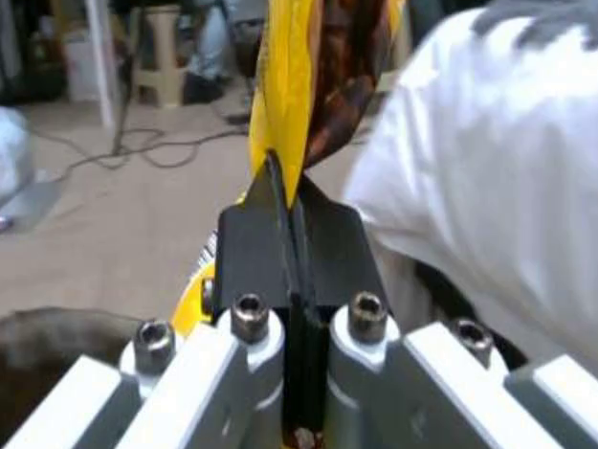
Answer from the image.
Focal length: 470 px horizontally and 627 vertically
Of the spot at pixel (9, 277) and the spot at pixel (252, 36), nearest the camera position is the spot at pixel (9, 277).
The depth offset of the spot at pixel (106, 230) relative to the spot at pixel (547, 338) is 0.95 metres.
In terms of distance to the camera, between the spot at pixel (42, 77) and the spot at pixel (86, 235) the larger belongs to the spot at pixel (42, 77).
